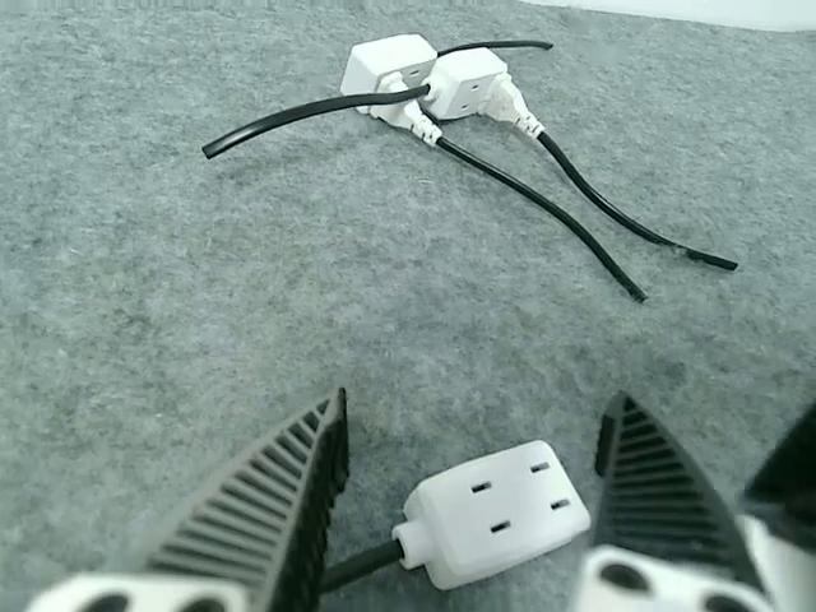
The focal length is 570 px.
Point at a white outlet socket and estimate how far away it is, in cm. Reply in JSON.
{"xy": [497, 514], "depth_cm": 16.6}
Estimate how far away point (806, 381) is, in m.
0.27
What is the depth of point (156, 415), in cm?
17.8
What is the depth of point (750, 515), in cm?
11.3
